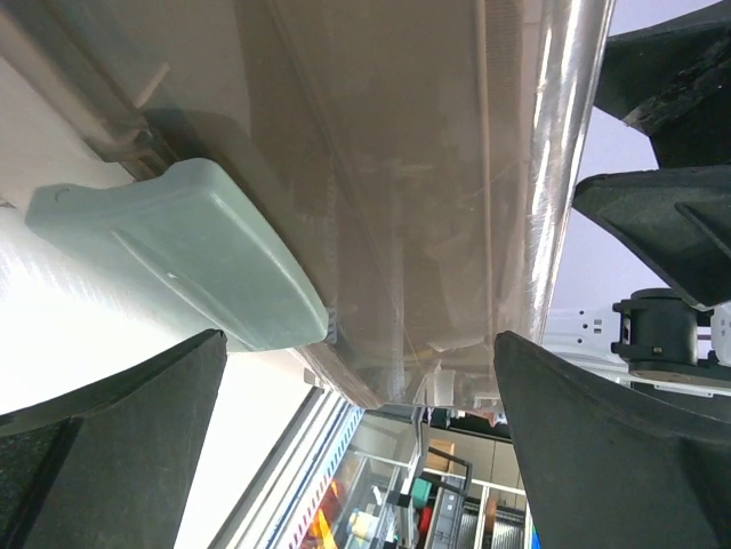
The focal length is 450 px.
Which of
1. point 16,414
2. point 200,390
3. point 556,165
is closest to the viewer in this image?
point 16,414

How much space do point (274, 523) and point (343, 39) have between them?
45.4 centimetres

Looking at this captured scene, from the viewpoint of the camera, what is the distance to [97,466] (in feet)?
0.258

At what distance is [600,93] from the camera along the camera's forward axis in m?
0.210

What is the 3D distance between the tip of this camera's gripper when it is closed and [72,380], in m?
0.162

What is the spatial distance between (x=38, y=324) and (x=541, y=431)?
0.704 feet

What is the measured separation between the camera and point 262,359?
0.386 meters

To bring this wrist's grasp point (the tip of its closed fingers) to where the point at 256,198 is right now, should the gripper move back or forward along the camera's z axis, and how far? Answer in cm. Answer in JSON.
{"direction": "back", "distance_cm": 3.0}

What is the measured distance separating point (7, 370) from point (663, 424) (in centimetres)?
23.6

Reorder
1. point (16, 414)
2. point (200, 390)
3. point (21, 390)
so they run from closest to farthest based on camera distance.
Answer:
point (16, 414)
point (200, 390)
point (21, 390)

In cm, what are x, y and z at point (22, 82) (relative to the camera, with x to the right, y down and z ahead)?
(-7.5, -4.3, 9.5)

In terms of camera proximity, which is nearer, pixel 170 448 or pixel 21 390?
pixel 170 448

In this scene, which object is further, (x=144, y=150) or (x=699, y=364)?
(x=699, y=364)

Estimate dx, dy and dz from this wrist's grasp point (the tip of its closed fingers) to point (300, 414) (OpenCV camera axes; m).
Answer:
(-0.070, 0.125, 0.329)

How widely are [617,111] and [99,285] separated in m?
0.278

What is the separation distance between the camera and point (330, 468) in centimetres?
55.5

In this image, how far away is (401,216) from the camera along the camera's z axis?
12.7cm

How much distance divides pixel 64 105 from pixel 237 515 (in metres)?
0.363

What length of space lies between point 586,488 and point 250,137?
4.18 inches

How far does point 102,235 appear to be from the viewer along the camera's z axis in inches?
4.43

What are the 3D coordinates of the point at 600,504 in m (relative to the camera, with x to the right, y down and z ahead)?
(0.043, 0.041, 0.081)

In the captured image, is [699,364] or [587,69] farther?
[699,364]

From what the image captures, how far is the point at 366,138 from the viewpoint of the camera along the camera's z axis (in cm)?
10.7

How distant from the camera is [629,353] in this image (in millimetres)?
471

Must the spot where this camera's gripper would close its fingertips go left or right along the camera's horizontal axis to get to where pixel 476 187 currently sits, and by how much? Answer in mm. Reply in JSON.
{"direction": "right", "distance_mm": 32}

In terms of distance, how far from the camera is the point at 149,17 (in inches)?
3.45

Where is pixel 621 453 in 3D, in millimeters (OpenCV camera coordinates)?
(43, 29, 74)
